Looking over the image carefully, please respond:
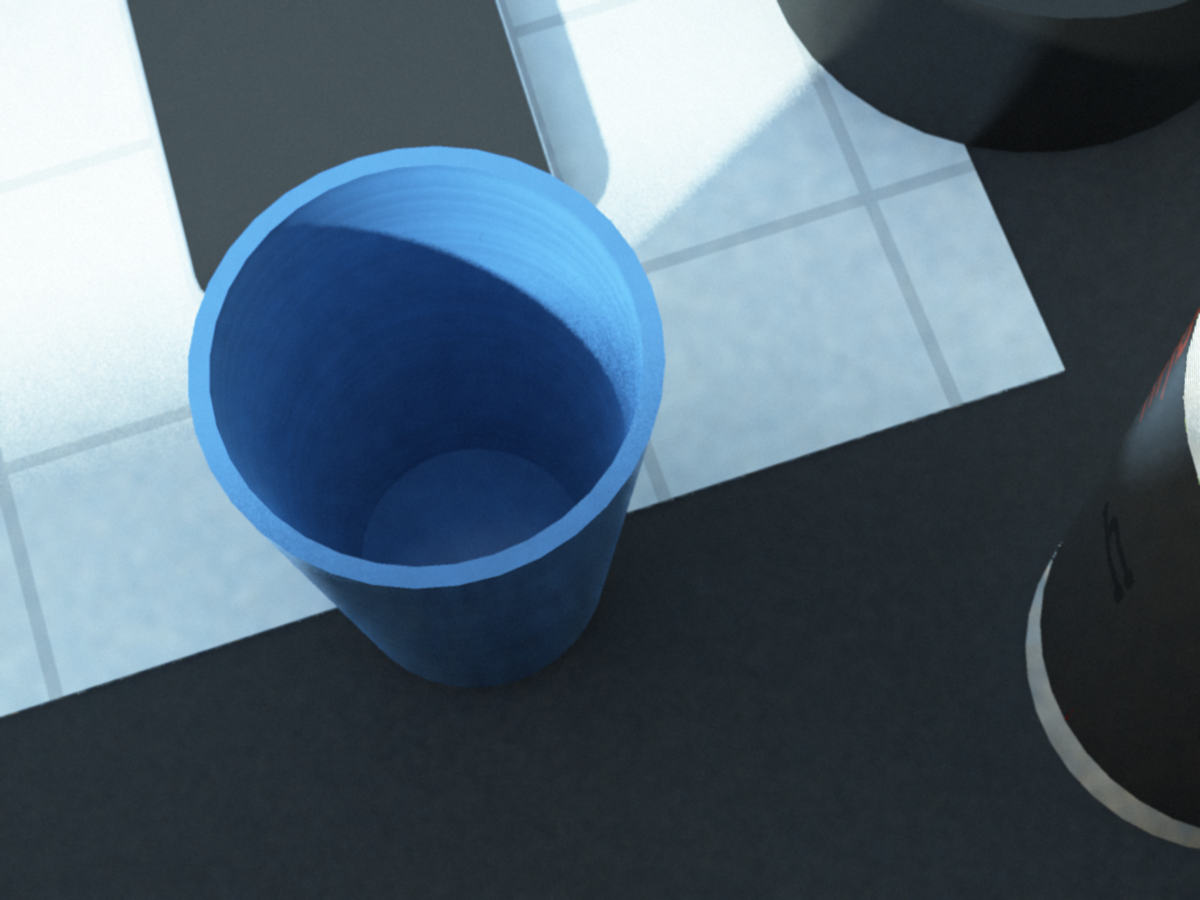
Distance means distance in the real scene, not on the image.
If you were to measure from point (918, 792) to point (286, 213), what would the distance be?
0.151 m

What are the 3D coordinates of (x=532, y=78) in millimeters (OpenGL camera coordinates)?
(-13, 73, -418)

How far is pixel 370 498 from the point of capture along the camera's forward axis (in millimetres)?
380

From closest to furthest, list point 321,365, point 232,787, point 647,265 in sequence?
1. point 321,365
2. point 232,787
3. point 647,265

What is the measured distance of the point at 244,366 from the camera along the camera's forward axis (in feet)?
1.022

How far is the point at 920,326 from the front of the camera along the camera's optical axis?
1.307 feet

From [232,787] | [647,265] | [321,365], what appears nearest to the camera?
[321,365]

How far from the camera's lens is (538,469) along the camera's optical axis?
1.265 ft

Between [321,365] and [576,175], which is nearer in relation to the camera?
[321,365]

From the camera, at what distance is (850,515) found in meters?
0.387

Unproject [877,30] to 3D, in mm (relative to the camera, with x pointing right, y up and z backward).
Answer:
(51, 77, -391)

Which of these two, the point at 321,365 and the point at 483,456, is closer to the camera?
the point at 321,365

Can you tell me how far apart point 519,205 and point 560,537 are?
0.176ft

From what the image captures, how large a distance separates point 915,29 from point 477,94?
0.084 meters

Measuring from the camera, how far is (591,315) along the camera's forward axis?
32.2 cm

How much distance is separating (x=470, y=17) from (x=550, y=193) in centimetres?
12.1

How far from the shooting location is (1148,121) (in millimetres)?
408

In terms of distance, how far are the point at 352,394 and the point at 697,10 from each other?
0.121 m

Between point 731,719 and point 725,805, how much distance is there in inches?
0.60

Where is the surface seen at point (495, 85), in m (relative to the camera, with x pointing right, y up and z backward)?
(-0.020, 0.070, -0.409)

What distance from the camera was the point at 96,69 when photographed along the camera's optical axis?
1.381 feet

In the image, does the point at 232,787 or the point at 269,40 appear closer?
the point at 232,787

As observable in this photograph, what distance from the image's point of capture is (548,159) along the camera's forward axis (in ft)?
1.322
